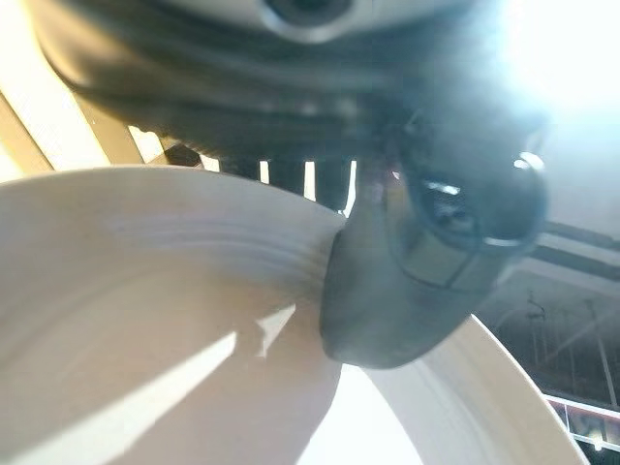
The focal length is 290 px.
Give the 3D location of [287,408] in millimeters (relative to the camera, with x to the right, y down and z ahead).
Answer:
(-11, 51, 94)

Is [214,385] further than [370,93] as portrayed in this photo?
Yes

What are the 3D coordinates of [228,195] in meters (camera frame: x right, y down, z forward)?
(-0.023, -0.013, 0.071)

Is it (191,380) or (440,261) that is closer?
(440,261)

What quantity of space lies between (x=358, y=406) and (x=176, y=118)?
0.292 ft

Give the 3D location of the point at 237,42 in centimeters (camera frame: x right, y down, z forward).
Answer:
(-1.5, -3.5, 5.1)

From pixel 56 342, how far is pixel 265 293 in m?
0.055

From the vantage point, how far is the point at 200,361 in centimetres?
10.0

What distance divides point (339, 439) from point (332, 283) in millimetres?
53

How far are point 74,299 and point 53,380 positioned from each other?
0.020 metres

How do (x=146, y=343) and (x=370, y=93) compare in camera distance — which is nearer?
(x=370, y=93)

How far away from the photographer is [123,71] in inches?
2.02

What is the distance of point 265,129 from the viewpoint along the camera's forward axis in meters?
0.057

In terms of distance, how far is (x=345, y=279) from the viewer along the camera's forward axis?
57 mm

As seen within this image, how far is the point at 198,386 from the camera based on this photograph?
0.096m

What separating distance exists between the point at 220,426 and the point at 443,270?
8.2 cm

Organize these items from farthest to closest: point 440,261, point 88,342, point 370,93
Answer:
point 88,342 > point 370,93 > point 440,261

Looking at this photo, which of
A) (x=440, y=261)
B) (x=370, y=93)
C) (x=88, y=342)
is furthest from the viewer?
(x=88, y=342)

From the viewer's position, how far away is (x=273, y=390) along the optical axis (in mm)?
97

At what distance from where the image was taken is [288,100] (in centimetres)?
6.1

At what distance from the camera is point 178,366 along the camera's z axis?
0.099m

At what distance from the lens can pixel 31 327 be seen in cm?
6.2

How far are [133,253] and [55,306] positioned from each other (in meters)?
0.020
